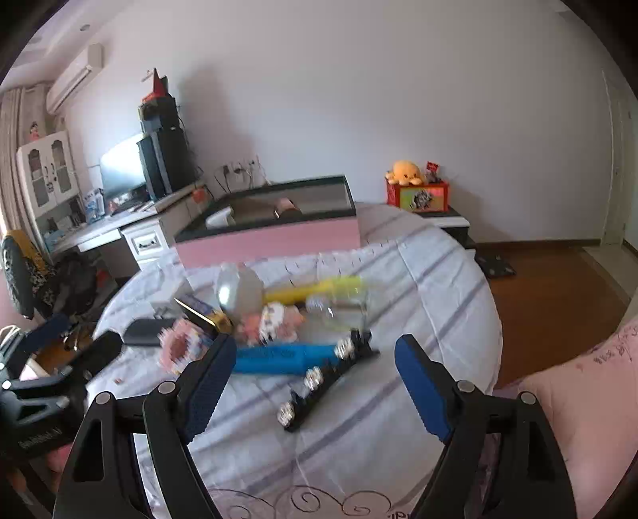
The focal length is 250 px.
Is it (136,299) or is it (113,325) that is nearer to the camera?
(113,325)

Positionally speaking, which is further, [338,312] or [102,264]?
[102,264]

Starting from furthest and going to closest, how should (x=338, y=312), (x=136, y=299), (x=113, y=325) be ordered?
(x=136, y=299)
(x=113, y=325)
(x=338, y=312)

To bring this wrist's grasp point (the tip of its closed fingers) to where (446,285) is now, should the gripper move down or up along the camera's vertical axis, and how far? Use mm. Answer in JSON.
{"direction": "up", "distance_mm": 25}

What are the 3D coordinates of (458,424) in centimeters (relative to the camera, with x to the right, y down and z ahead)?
(4.3, 4.5, 5.4)

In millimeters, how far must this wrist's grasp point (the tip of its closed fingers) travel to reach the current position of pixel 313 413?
59

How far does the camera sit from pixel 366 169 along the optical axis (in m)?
1.307

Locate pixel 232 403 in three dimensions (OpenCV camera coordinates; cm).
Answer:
(-6.1, 9.7, 15.9)

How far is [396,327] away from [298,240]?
182 millimetres

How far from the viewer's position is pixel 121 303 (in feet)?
0.979

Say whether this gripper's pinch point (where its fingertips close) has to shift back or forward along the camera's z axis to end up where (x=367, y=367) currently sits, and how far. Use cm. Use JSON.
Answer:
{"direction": "forward", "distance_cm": 4.3}

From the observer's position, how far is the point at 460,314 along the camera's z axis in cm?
19.7

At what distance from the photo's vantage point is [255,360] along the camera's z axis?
18.2 cm

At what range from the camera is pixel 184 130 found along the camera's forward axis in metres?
1.191

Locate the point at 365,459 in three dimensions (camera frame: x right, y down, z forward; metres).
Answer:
(0.030, 0.109, 0.113)

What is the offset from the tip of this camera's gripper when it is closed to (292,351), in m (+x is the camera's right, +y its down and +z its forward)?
(-0.017, 0.023, 0.054)

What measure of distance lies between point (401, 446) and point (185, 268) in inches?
14.90

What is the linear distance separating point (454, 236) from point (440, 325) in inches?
44.01

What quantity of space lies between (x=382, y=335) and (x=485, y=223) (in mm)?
1713

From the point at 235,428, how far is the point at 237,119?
4.873ft

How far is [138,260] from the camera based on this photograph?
3.559ft

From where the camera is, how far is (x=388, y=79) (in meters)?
0.998

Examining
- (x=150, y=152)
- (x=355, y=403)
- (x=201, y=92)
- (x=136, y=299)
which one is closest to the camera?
(x=355, y=403)

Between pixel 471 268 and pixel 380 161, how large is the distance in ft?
3.999

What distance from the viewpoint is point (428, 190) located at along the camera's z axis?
113.9 cm

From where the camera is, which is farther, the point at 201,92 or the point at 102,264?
the point at 102,264

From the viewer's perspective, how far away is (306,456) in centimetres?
11.9
